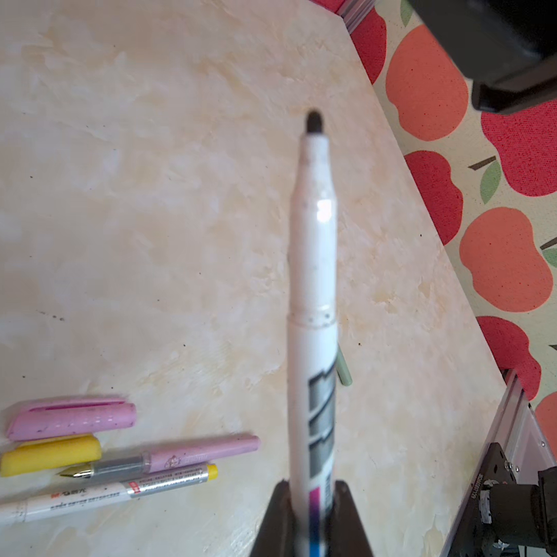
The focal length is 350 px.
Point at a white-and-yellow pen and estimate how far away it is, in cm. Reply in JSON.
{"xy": [74, 500], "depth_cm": 17.7}
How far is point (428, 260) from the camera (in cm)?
57.2
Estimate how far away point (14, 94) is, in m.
0.23
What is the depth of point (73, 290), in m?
0.21
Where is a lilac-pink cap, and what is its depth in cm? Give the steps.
Pixel: (70, 417)
Edge pixels: (68, 398), (72, 435)
Apparent size = sqrt((72 - 68)^2 + (435 - 398)^2) = 37 px
Real size ≈ 2.0 cm
Distance from the camera = focal length * real size / apparent size = 350 * 2.0 / 37 = 18.9 cm
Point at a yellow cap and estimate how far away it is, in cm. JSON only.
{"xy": [50, 454], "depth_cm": 17.6}
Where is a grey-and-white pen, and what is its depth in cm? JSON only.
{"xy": [312, 319], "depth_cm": 6.4}
